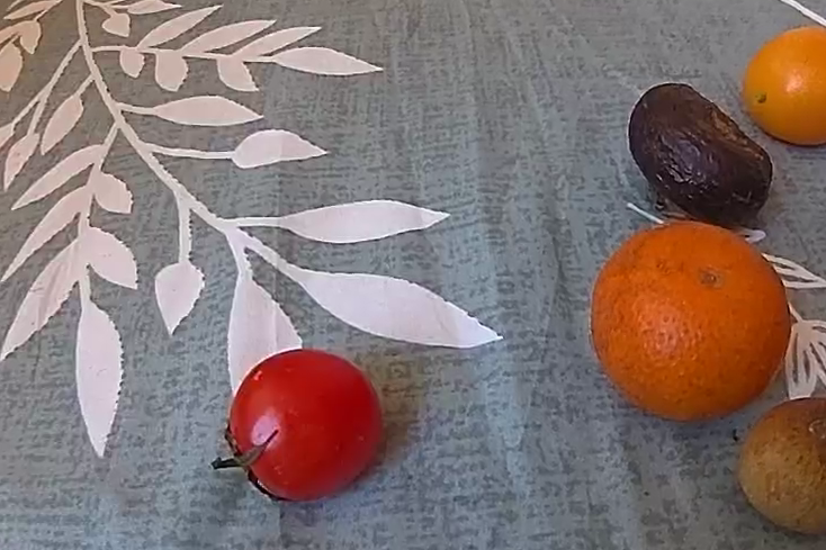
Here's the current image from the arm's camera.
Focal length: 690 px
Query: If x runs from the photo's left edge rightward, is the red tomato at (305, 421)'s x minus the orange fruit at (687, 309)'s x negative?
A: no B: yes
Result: B: yes
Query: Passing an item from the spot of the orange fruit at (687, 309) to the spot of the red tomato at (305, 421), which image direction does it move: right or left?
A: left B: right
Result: A: left
